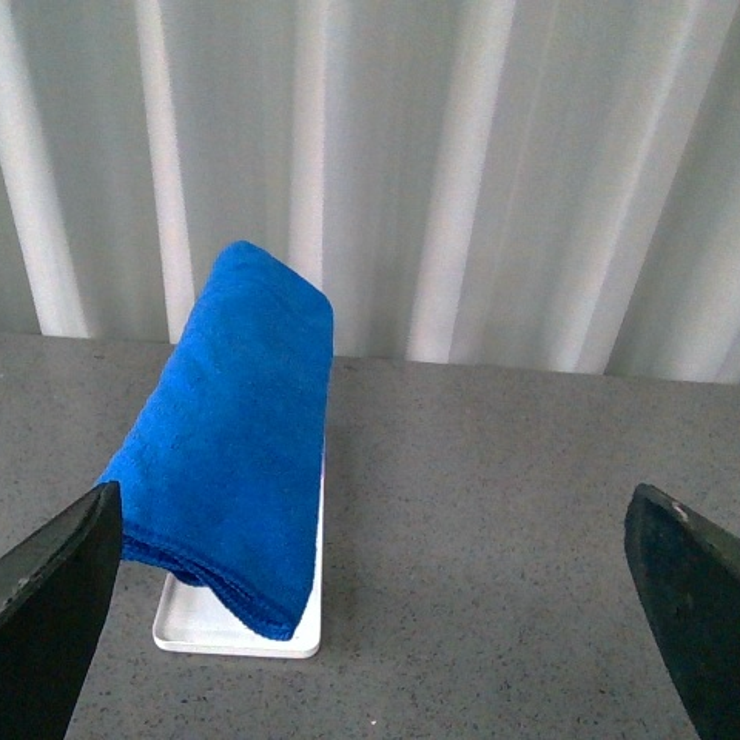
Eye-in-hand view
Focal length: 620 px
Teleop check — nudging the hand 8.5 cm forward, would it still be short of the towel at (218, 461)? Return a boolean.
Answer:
True
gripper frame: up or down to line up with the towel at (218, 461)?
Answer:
Down.
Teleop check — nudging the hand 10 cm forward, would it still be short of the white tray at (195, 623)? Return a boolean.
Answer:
True
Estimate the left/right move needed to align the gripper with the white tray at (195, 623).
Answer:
Left: 8.5 cm.
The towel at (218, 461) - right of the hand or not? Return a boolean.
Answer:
False
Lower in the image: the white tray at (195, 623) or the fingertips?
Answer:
The white tray at (195, 623).
